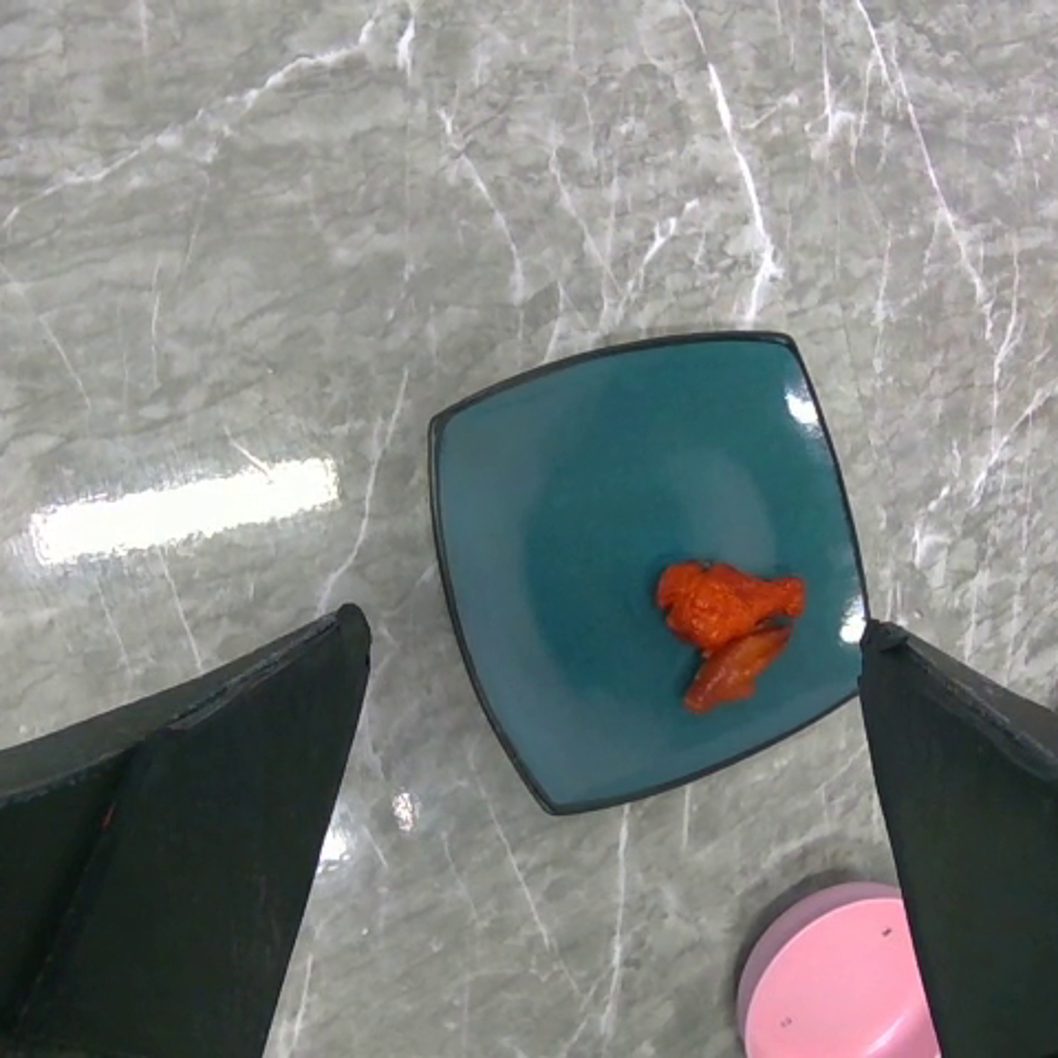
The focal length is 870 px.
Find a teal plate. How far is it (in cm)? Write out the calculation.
Pixel: (600, 468)
Endpoints: (589, 353), (712, 770)
Span in pixels = √((712 - 589)² + (770 - 353)²) = 435 px
Physical span ≈ 18.6 cm
Depth = focal length · physical span / span in pixels = 870 · 18.6 / 435 = 37.2 cm
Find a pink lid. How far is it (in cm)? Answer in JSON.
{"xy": [840, 992], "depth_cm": 41.4}
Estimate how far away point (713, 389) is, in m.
0.38
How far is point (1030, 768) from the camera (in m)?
0.09
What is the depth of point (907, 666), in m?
0.12
